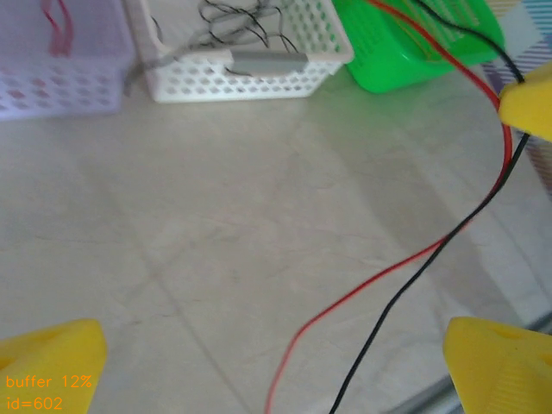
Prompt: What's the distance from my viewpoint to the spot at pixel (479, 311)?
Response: ~421 millimetres.

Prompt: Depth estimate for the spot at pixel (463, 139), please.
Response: ~535 millimetres.

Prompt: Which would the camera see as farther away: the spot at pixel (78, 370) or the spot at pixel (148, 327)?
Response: The spot at pixel (148, 327).

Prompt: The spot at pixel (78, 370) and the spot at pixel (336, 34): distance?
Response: ~382 millimetres.

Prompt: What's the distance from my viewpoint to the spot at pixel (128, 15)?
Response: ~342 millimetres.

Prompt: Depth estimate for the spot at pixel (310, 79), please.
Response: ~378 millimetres.

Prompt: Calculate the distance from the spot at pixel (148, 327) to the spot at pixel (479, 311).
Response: ~392 millimetres.

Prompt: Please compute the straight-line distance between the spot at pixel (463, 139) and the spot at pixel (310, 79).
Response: ~307 millimetres.

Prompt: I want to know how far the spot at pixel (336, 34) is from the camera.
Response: ~365 millimetres.

